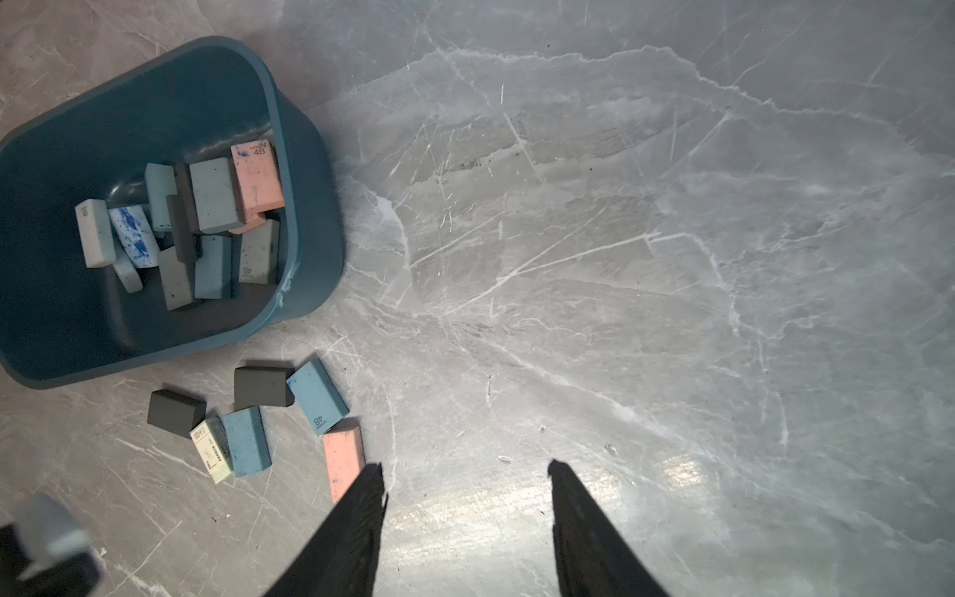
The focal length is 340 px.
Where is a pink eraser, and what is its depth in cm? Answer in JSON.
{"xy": [344, 453], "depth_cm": 22.9}
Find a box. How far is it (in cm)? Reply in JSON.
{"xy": [289, 155], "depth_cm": 18.0}
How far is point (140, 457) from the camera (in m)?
0.28
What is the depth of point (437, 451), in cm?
22.5
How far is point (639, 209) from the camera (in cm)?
20.2
